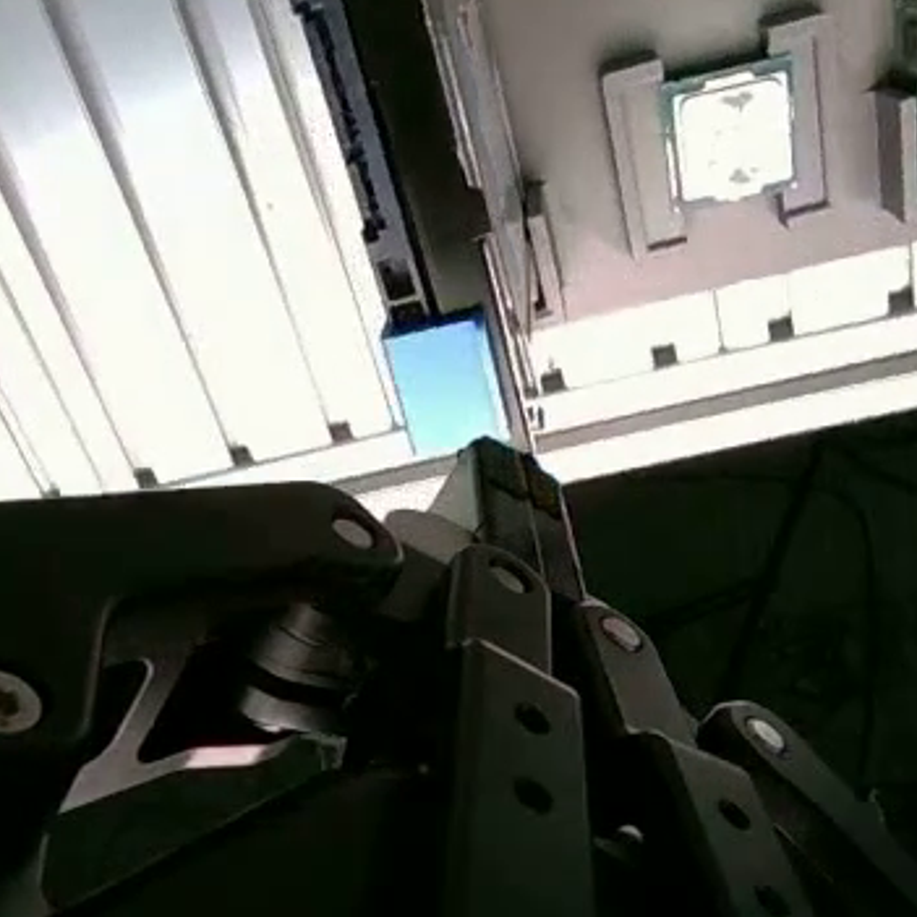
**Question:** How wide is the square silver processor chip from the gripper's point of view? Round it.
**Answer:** 3cm

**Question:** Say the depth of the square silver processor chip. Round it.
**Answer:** 30cm

